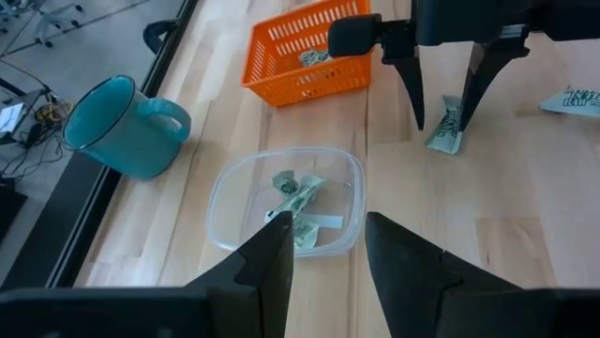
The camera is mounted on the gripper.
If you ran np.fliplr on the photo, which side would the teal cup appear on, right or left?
Right.

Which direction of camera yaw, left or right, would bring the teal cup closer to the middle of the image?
Left.

